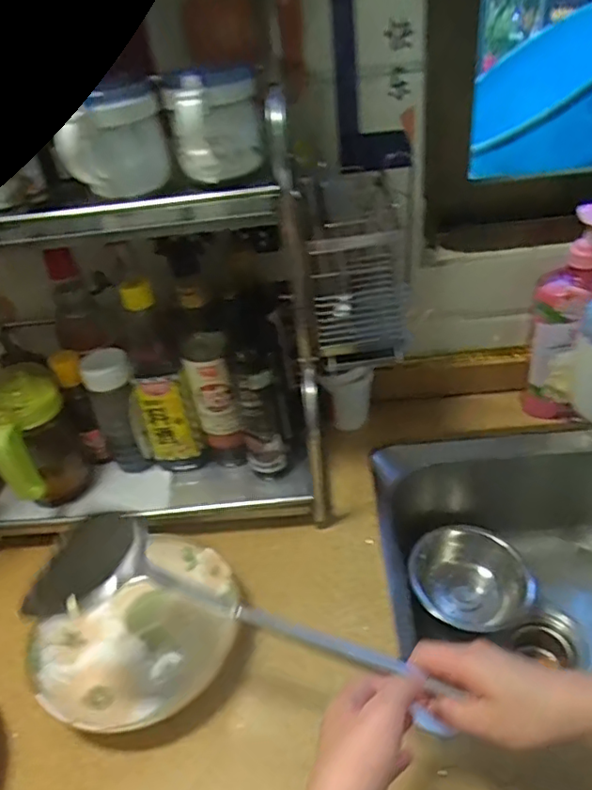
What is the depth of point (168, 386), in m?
0.639
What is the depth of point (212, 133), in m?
0.492
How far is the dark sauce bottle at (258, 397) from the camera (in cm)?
65.2
